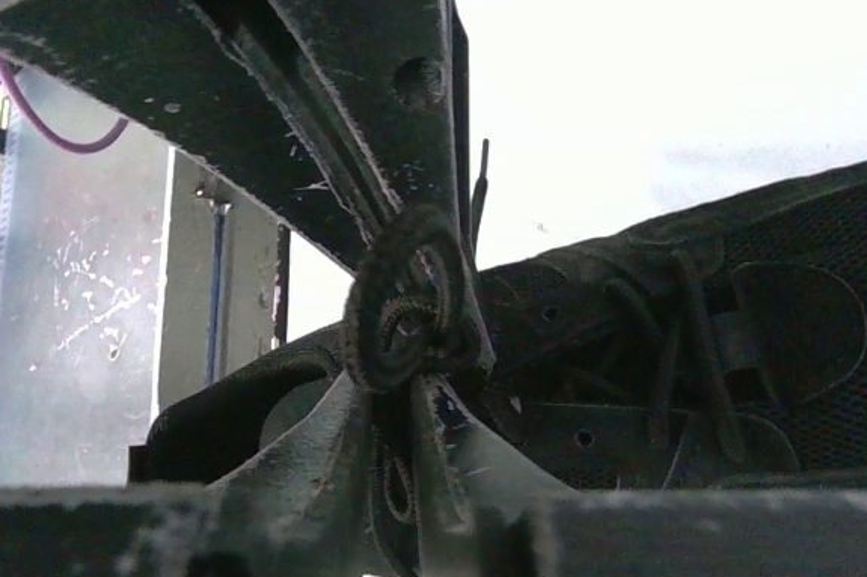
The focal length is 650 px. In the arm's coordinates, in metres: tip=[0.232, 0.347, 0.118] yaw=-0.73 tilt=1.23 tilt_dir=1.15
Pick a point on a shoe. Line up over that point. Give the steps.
Shoe: at (760, 344)
Where the gripper would land: (599, 400)
Error right in the image ~ 0.069 m
Error up in the image ~ 0.004 m
Image right, in the arm's axes = (cos(yaw), sin(yaw)) = (cos(-0.73), sin(-0.73)) = (0.745, -0.667)
Image up, in the arm's axes = (-sin(yaw), cos(yaw)) = (0.667, 0.745)
Move = error right * image right + error up * image up = 0.069 * (0.745, -0.667) + 0.004 * (0.667, 0.745) = (0.054, -0.043) m
Target = tip + move = (0.232, 0.347) + (0.054, -0.043) = (0.286, 0.304) m
Length of the move = sqrt(0.054**2 + (-0.043)**2) = 0.069 m
Already lined up (within 0.02 m)? 0.069 >= 0.02, so no
